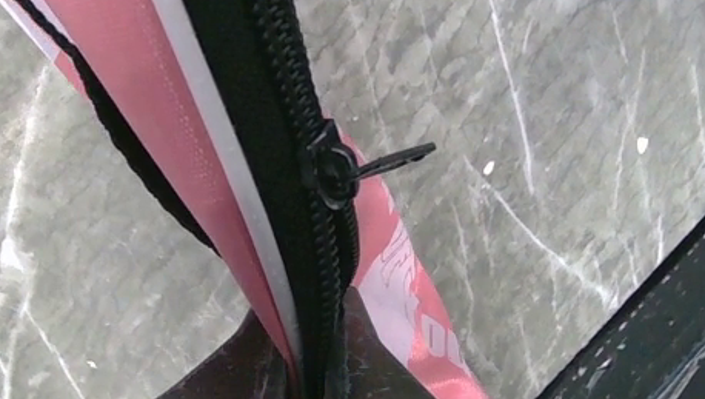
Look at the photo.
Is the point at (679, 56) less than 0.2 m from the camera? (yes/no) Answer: no
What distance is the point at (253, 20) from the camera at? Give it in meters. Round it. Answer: roughly 0.07 m
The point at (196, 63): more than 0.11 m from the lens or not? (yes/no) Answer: no
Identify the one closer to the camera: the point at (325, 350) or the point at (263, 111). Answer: the point at (263, 111)
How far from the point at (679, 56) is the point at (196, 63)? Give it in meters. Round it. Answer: roughly 0.39 m
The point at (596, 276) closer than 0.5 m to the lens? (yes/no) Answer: yes
